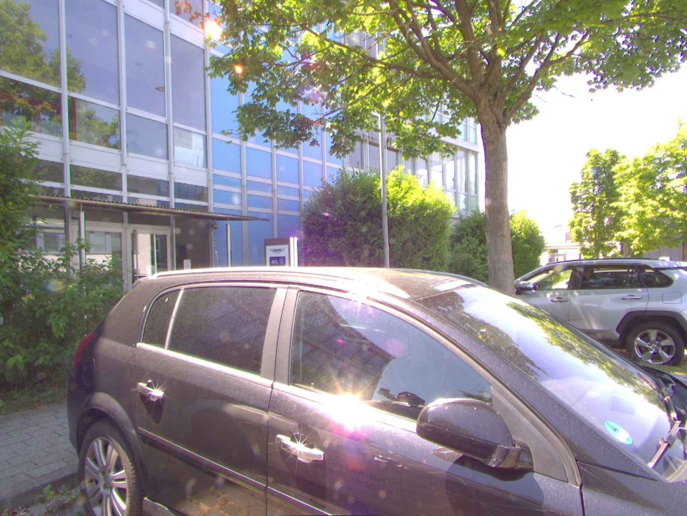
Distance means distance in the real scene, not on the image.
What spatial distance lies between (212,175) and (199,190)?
62cm

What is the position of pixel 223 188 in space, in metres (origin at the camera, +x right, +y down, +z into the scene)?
(-3.40, -1.88, 11.84)

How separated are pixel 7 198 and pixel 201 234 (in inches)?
272

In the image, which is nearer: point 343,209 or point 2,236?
point 2,236

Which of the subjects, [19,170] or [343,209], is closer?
[19,170]

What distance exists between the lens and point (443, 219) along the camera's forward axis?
40.3 feet

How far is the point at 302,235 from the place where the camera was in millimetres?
14279

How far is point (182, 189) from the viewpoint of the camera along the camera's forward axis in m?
11.8

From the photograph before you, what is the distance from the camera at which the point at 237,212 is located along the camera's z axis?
40.1 feet

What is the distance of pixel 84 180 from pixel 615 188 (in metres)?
27.1

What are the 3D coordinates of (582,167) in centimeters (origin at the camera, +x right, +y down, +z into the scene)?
(1461, -531, 2645)

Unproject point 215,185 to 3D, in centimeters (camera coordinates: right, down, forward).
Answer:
(-356, -193, 1162)

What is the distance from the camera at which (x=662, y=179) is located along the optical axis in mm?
20839

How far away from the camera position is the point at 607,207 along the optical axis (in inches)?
1036

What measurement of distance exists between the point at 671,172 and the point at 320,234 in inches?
816

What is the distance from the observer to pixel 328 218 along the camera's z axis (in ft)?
39.3

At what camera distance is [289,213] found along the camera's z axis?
1386 centimetres

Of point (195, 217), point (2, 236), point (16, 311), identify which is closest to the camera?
point (2, 236)

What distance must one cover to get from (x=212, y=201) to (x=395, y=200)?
4962 millimetres

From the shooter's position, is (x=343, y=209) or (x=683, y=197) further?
(x=683, y=197)

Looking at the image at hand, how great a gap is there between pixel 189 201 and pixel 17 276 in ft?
21.6

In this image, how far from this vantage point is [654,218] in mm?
23013

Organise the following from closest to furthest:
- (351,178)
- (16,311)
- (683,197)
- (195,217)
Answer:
(16,311) → (195,217) → (351,178) → (683,197)
